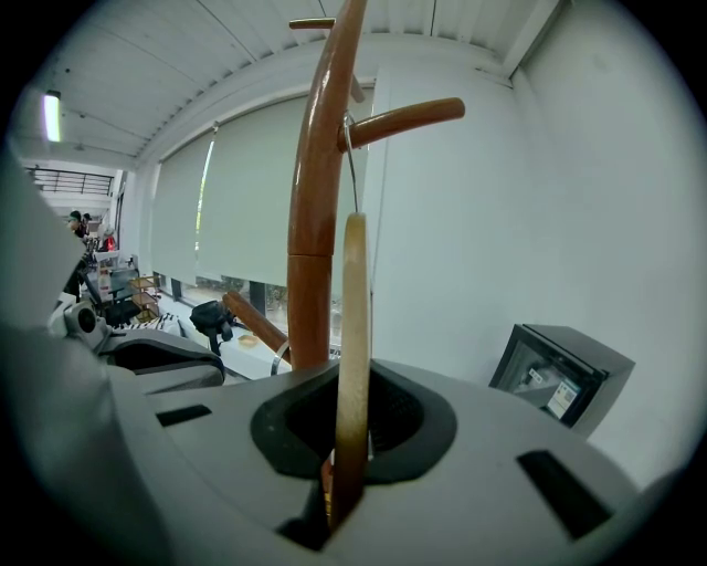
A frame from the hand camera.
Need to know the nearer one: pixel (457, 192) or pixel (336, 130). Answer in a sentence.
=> Looking at pixel (457, 192) and pixel (336, 130), what sits nearer the lens is pixel (336, 130).
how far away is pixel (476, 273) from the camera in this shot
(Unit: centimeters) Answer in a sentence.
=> In camera coordinates, pixel (476, 273) has a depth of 76.5 cm.
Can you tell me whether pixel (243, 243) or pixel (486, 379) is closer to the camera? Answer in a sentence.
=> Of pixel (243, 243) and pixel (486, 379), the shallower in depth is pixel (486, 379).
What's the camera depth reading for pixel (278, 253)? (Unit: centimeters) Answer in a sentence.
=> Measured from the camera, pixel (278, 253) is 121.6 cm away.
